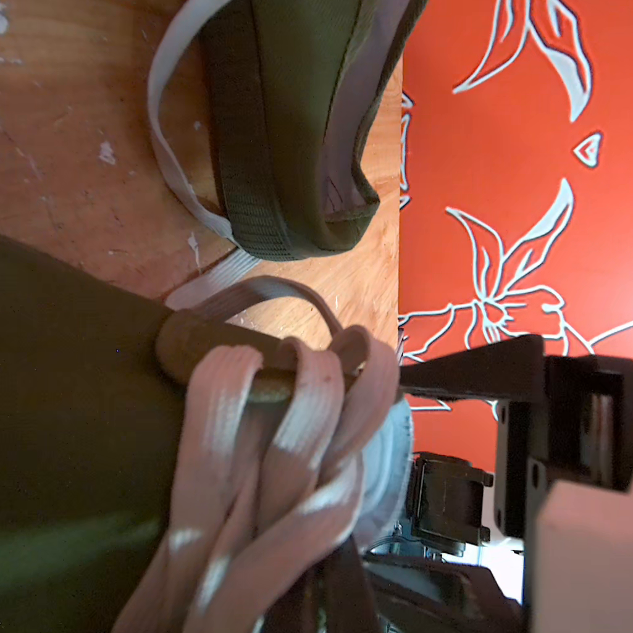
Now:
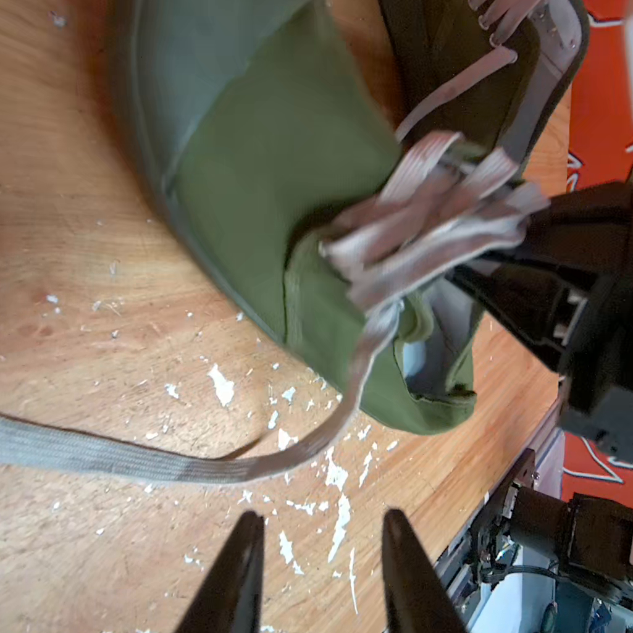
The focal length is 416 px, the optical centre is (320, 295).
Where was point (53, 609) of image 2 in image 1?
out of view
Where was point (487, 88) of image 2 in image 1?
out of view
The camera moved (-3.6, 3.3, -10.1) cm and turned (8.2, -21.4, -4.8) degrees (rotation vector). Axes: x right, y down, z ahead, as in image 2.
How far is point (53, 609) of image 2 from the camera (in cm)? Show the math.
Same point in image 1: out of view, so can't triangulate
Depth by eye ≈ 14.5 cm
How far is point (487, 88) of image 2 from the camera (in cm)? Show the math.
Same point in image 1: out of view, so can't triangulate
Depth by eye ≈ 23.8 cm
